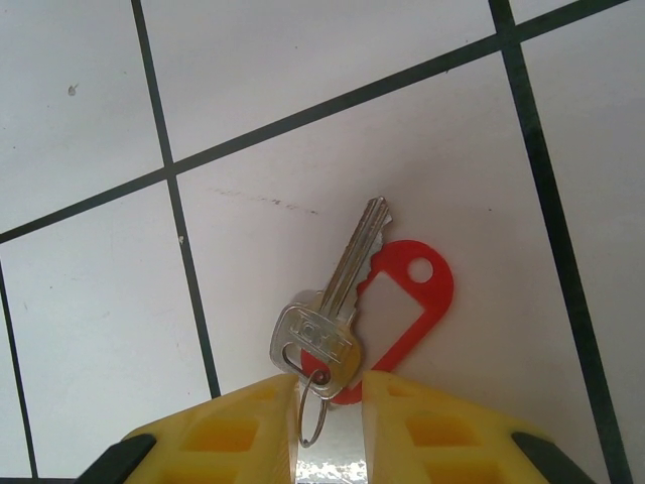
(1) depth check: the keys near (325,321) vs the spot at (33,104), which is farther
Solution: The spot at (33,104) is farther.
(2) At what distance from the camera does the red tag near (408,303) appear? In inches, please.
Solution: The camera is 3.8 in from the red tag near (408,303).
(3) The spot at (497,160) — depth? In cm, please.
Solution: The camera is 8.9 cm from the spot at (497,160).
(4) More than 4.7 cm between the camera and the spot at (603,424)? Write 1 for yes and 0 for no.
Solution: 1
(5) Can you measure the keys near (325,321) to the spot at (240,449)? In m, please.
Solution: Straight line: 0.039 m.
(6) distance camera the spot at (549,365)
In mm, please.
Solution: Estimated at 86 mm.
